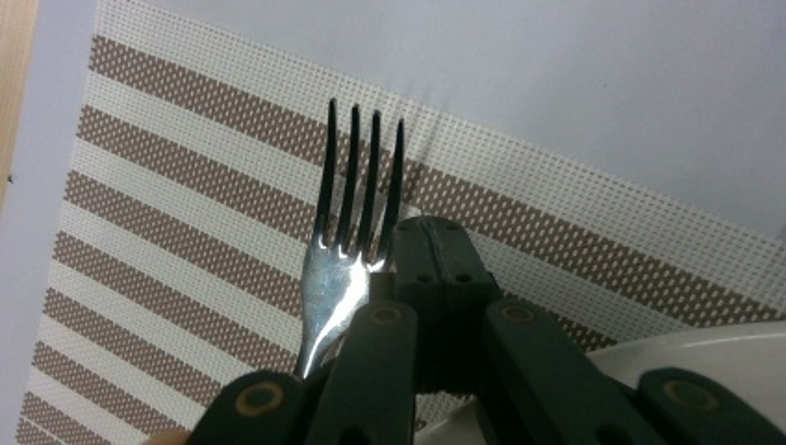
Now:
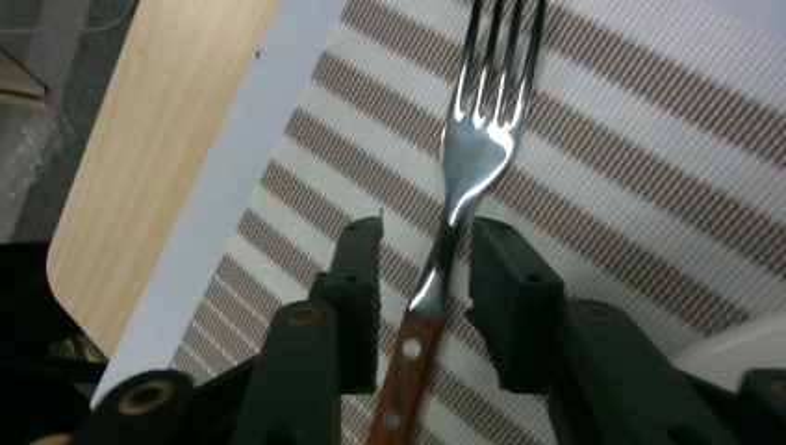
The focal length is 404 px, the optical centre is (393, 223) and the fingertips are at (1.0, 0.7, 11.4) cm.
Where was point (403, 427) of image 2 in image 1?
out of view
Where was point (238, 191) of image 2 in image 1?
[26, 325]
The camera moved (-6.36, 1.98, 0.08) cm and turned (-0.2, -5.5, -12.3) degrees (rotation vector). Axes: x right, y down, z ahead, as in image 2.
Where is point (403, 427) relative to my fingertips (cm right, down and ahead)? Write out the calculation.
Match in image 1: out of view, so can't triangulate
Depth ≈ 13.5 cm
Right of the camera = (x − centre x) × depth / focal length = (403 − 393) × 13.5 / 404 = 0.3 cm
Down from the camera = (y − centre y) × depth / focal length = (427 − 223) × 13.5 / 404 = 6.8 cm
Offset = (right, down, depth) − fingertips = (0.3, 6.8, 13.5) − (1.0, 0.7, 11.4) = (-0.7, 6.1, 2.1) cm
Between the fingers? no
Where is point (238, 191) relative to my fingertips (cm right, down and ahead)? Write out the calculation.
Match in image 1: (26, 325)
Lens distortion: small
With the camera's turn undone = (26, 325) rotated by (0.2, 5.5, 12.3) degrees = (80, 245)
Shift in x = 80 − 238 = -158 px
Pixels from centre = 80 − 393 = -313 px
Depth = (focal length × move right − pixels from centre × move ahead) / shift = (404 × (-6.36) − (-313) × 0.08) / (-158) = (-2569.44 − (-25.04)) / (-158) = -2544.4 / (-158) = 16.1 cm
Right of the camera = (x − centre x) × depth / focal length = (238 − 393) × 16.1 / 404 = -6.2 cm
Down from the camera = (y − centre y) × depth / focal length = (191 − 223) × 16.1 / 404 = -1.3 cm
Offset = (right, down, depth) − fingertips = (-6.2, -1.3, 16.1) − (1.0, 0.7, 11.4) = (-7.2, -2.0, 4.7) cm
Between the fingers? no
